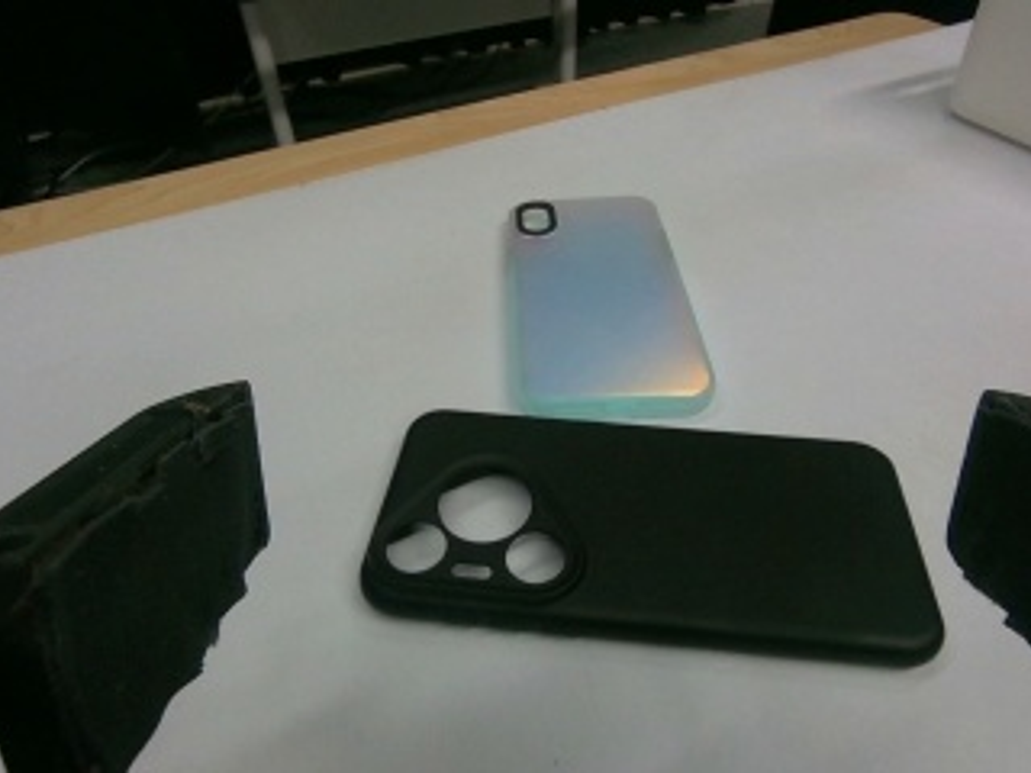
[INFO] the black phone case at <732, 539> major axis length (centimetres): 16.0
